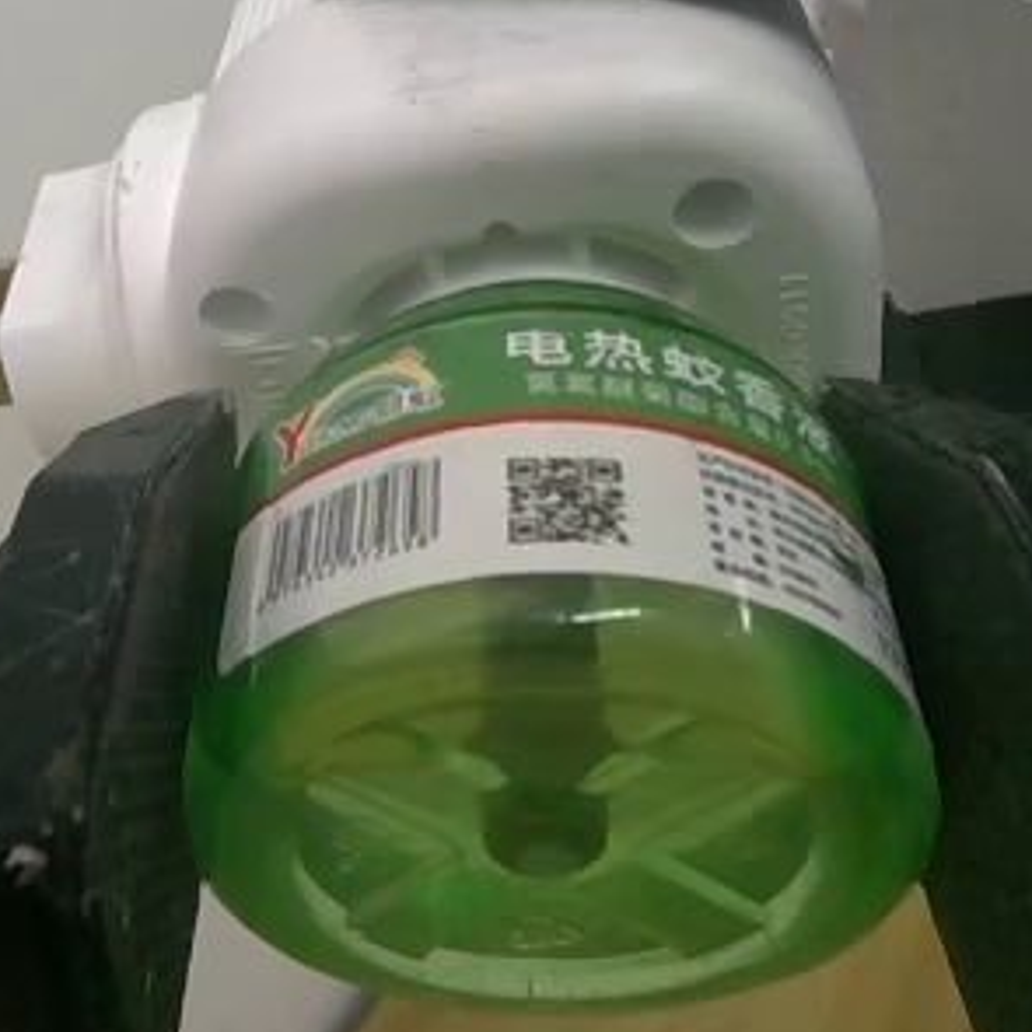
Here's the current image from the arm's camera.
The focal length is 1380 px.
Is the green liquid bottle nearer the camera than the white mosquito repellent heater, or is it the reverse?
The green liquid bottle, by the look of it.
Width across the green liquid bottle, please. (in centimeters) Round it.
4 centimetres
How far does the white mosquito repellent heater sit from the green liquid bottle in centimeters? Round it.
About 4 centimetres, straight-line.
